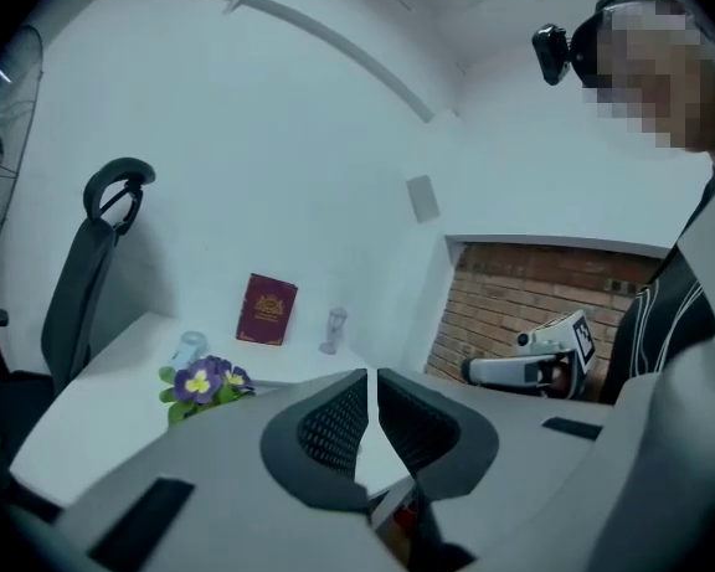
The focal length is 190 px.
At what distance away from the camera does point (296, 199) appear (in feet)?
2.020

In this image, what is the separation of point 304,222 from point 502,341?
91.7cm

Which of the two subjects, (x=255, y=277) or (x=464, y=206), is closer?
(x=255, y=277)

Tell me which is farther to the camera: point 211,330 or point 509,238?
point 509,238

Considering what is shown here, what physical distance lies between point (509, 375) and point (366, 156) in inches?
34.83

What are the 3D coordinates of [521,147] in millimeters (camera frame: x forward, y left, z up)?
(549, -749, 641)

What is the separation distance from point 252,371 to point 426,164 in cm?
105.8

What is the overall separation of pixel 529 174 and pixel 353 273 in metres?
0.877

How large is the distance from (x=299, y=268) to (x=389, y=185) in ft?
1.835

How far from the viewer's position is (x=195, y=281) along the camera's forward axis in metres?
0.497

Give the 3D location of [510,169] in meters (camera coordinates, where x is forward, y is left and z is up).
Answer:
(0.598, -0.681, 0.523)

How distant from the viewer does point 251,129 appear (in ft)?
1.576

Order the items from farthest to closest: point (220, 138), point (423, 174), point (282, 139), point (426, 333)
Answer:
point (426, 333), point (423, 174), point (282, 139), point (220, 138)

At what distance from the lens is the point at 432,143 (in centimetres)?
78.0

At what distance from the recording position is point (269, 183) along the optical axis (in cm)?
56.0

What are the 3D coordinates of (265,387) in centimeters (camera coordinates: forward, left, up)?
(36.6, 20.5, -22.4)

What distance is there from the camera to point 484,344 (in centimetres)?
69.8

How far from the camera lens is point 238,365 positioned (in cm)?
42.6

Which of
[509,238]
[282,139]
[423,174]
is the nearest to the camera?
[282,139]

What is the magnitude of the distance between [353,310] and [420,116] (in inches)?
46.23

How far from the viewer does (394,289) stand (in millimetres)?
911

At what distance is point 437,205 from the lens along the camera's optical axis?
0.796 m

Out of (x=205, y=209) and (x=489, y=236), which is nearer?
(x=205, y=209)
